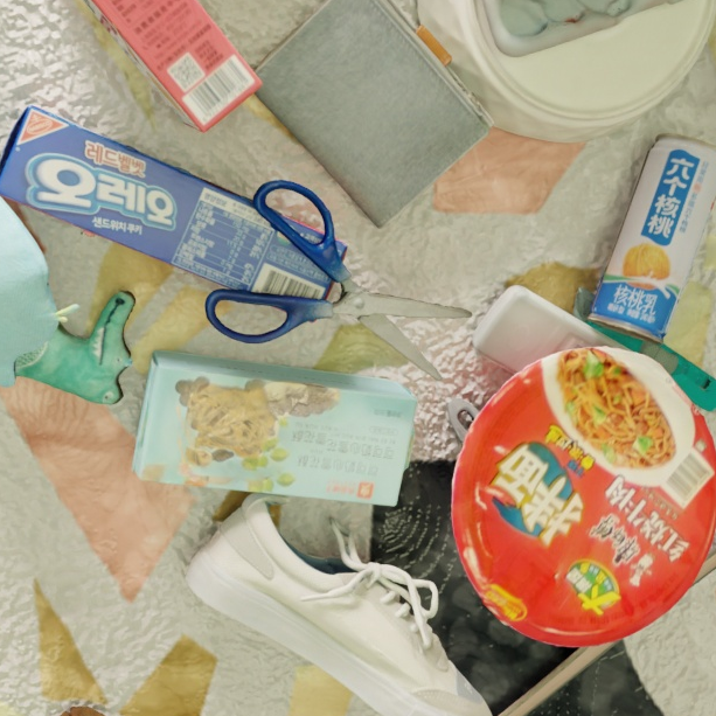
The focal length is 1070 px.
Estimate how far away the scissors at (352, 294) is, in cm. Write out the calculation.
Opposite edges: (264, 218), (469, 312)
Physical size across the line of sight ≈ 13.6 cm
Apparent size = √((469 - 264)² + (312 - 218)²) = 226 px
Depth = focal length · physical size / apparent size = 1070 · 13.6 / 226 = 64.4 cm
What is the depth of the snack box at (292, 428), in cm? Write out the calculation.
Opposite edges: (140, 413), (411, 447)
Physical size across the line of sight ≈ 17.6 cm
Apparent size = √((411 - 140)² + (447 - 413)²) = 273 px
Depth = focal length · physical size / apparent size = 1070 · 17.6 / 273 = 69.0 cm
